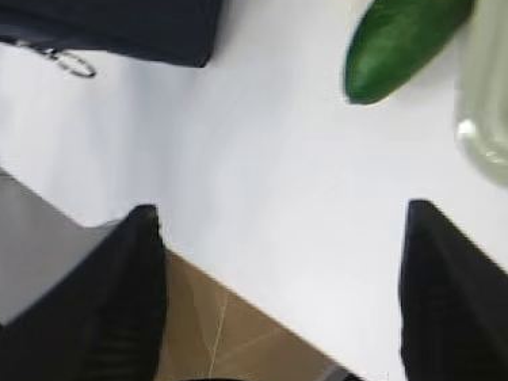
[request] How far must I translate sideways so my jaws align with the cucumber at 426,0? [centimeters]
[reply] Right: 6.5 centimeters.
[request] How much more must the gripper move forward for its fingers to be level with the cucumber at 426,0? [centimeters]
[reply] ~16.8 centimeters.
